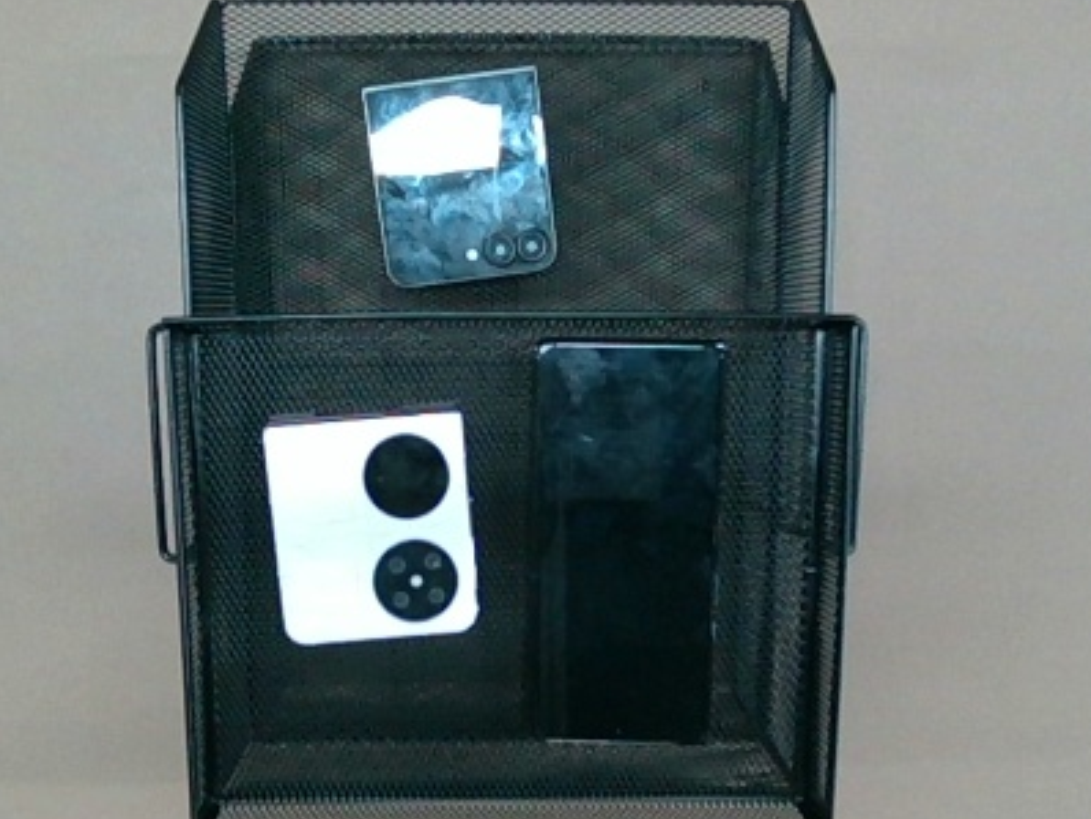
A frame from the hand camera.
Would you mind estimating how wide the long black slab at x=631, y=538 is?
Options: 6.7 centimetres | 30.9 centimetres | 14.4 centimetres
6.7 centimetres
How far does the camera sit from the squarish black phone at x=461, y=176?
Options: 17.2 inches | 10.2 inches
17.2 inches
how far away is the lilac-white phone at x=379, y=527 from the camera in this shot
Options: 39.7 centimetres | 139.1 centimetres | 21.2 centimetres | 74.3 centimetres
39.7 centimetres
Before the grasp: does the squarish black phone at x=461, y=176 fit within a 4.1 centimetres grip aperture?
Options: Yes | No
No
